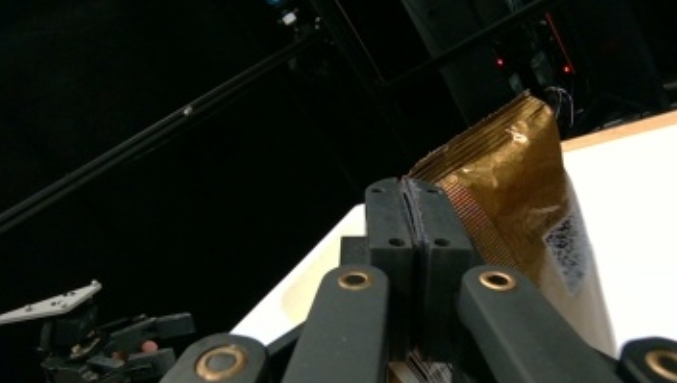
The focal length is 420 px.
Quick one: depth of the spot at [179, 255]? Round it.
1.3 m

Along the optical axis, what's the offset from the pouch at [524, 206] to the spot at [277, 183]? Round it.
1.4 m

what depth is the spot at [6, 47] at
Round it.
1.1 m

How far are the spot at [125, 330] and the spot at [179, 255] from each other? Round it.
0.8 m

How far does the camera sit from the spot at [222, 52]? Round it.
1.4 m

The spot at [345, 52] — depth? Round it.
1.6 m

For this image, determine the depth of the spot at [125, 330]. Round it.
0.5 m

